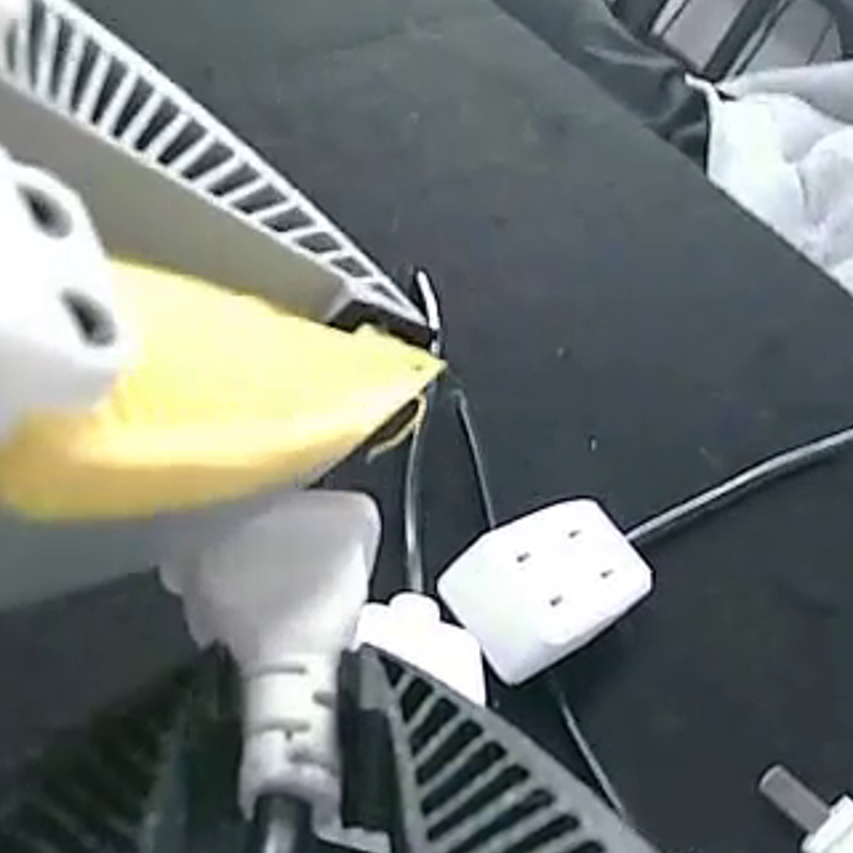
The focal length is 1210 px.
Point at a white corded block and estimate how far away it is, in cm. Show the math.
Pixel: (558, 574)
Opposite edges: (503, 527), (587, 640)
Span in the image = √((587 − 503)² + (640 − 527)²) = 141 px
Real span ≈ 3.1 cm
Depth = focal length × real span ÷ span in the image = 1210 × 3.1 ÷ 141 = 26.6 cm
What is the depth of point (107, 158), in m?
0.112
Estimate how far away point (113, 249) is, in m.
0.118
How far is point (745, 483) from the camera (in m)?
0.345
